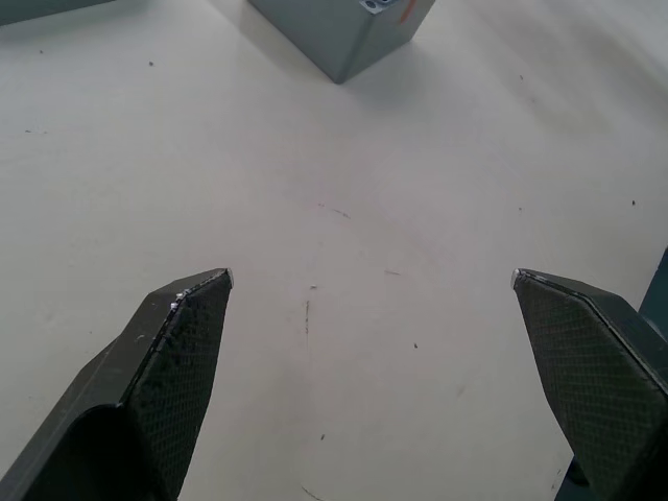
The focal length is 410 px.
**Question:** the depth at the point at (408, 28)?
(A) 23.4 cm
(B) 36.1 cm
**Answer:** A

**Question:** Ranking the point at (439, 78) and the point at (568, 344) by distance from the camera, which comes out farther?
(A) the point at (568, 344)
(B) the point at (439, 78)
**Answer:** B

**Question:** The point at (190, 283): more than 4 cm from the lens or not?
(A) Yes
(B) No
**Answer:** A

